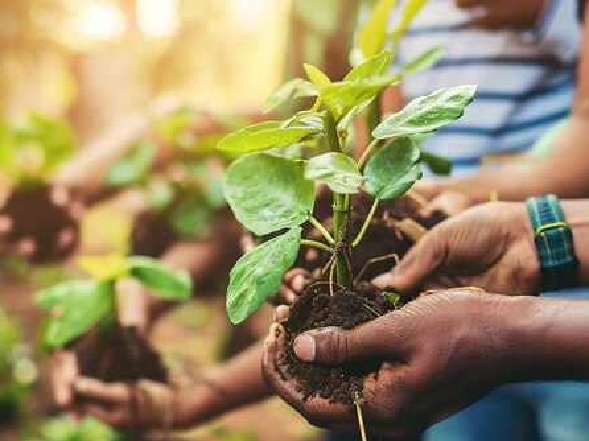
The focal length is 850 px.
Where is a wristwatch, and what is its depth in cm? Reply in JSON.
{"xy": [552, 242], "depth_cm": 57.0}
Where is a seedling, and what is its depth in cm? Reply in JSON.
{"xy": [101, 295], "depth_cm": 73.8}
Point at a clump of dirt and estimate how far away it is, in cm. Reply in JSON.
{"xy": [321, 318], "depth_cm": 51.7}
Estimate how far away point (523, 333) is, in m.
0.485
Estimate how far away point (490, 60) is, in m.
0.753
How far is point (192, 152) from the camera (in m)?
0.986
